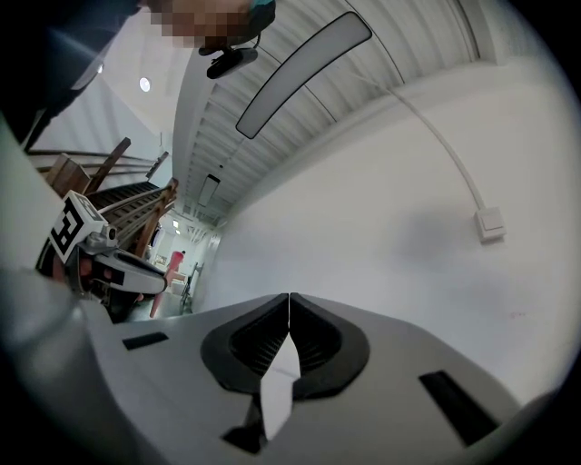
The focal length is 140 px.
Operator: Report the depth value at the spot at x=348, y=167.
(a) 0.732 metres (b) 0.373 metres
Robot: (a) 0.732 metres
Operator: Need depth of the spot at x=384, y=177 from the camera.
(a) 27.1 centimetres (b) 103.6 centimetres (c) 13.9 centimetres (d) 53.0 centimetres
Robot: (d) 53.0 centimetres
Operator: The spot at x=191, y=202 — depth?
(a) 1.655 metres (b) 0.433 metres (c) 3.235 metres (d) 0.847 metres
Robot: (c) 3.235 metres
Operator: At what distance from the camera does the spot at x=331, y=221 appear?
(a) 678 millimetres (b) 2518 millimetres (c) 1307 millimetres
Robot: (a) 678 millimetres
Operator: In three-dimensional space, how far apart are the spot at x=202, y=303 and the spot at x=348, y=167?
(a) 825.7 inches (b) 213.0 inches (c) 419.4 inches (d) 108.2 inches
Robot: (d) 108.2 inches
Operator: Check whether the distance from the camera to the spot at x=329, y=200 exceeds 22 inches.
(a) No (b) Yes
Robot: (b) Yes
